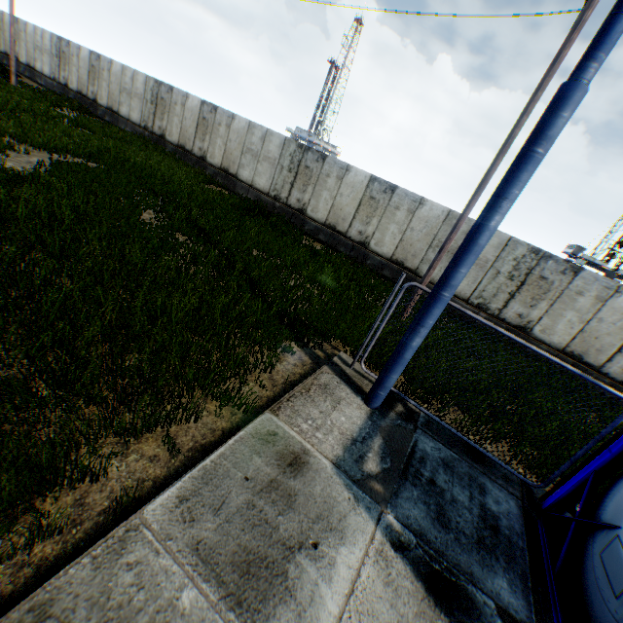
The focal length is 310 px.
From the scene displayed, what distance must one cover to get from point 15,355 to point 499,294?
13882 millimetres

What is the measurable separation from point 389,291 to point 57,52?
29702 mm

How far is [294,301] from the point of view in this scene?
26.5 feet

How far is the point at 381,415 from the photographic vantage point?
5.49 m

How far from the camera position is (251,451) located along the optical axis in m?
3.89

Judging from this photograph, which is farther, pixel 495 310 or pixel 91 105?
pixel 91 105

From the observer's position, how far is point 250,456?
3824 millimetres

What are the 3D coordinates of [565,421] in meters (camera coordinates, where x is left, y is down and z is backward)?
(-6.67, 2.90, -8.19)

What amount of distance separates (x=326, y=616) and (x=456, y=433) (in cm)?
378

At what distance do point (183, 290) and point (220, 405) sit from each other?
2.92 metres

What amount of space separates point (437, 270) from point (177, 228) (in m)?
10.1

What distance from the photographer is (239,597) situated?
2648mm

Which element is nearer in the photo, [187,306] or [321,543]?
[321,543]

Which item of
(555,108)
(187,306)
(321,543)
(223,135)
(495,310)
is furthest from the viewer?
(223,135)

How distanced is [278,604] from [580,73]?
613 centimetres

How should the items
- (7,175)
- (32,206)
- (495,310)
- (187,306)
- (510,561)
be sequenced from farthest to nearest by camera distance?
(495,310)
(7,175)
(32,206)
(187,306)
(510,561)

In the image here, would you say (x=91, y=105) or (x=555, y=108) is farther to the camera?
(x=91, y=105)

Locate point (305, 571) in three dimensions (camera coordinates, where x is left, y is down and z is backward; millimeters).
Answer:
(61, 2503, -2994)

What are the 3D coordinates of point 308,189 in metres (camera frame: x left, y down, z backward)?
(0.17, -5.97, -15.23)

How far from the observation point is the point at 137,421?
3594 mm

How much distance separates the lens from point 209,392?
4512mm

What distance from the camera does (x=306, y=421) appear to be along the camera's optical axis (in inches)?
183

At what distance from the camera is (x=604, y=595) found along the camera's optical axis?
3.29 m
